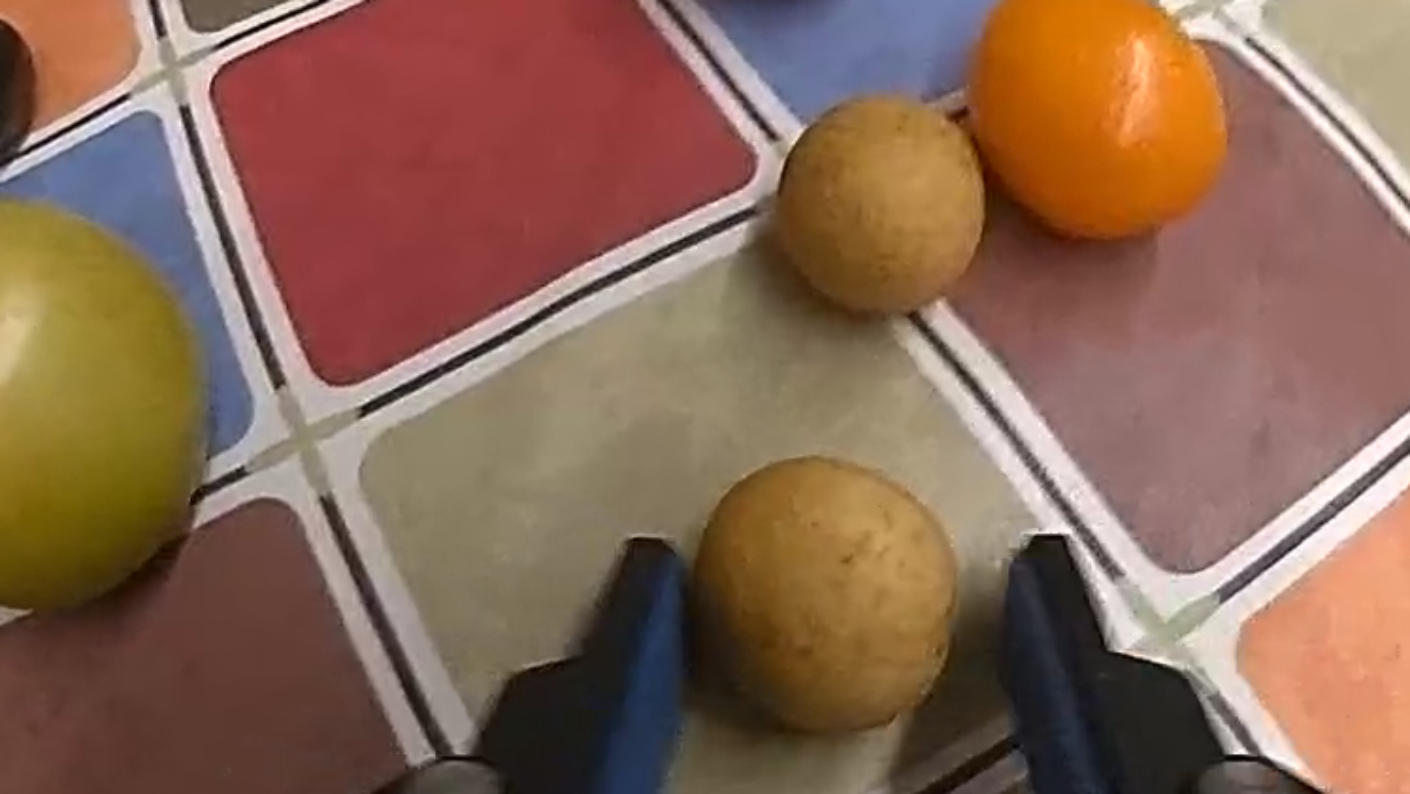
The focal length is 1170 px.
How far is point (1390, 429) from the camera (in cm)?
14.2
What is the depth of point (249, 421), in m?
0.135
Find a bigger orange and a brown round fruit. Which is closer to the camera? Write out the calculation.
Bigger orange: pixel (1094, 95), depth ~ 13.7 cm
Brown round fruit: pixel (822, 579), depth ~ 10.6 cm
Depths: 10.6 < 13.7
Answer: brown round fruit
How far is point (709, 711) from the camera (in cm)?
12.0
